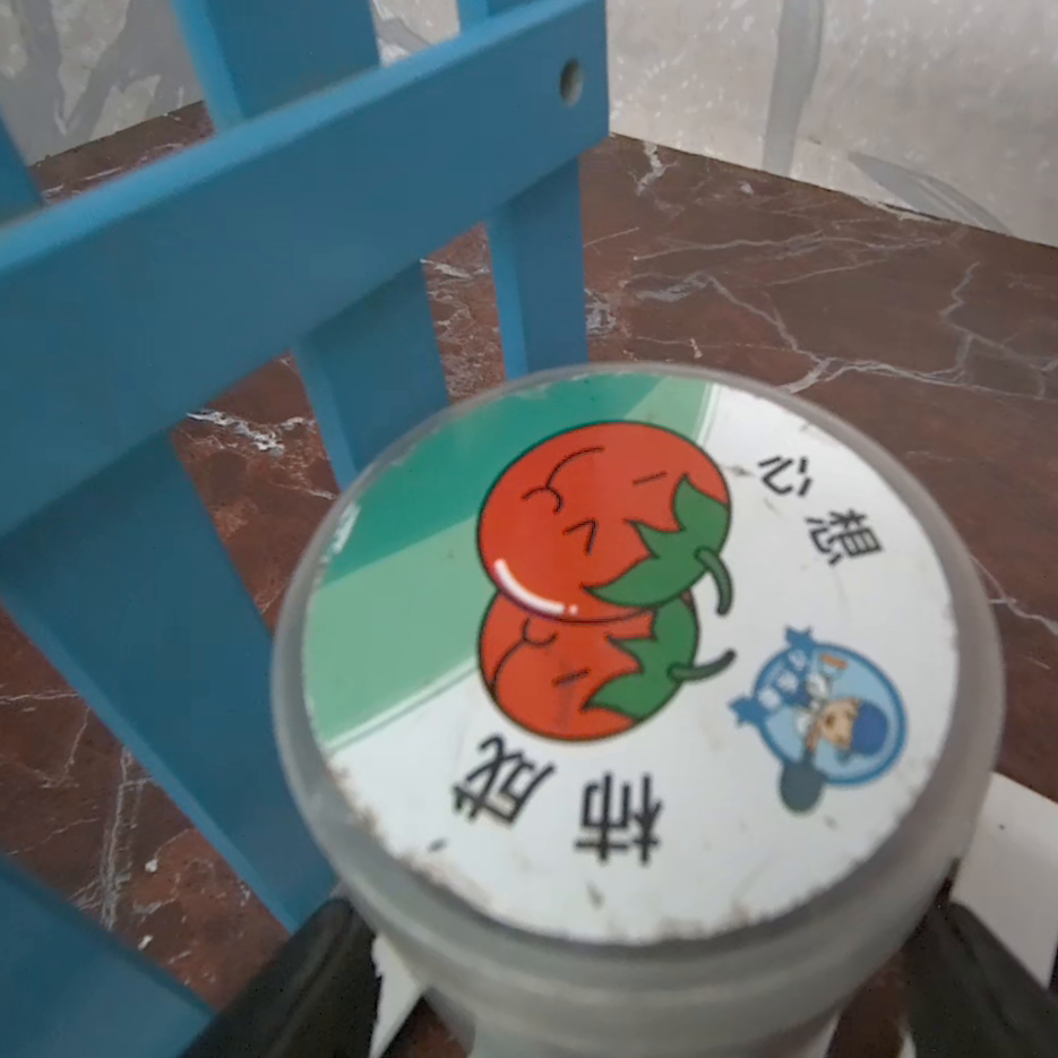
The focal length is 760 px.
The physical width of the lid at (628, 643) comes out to 7.1 centimetres.
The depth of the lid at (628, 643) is 8.2 centimetres.
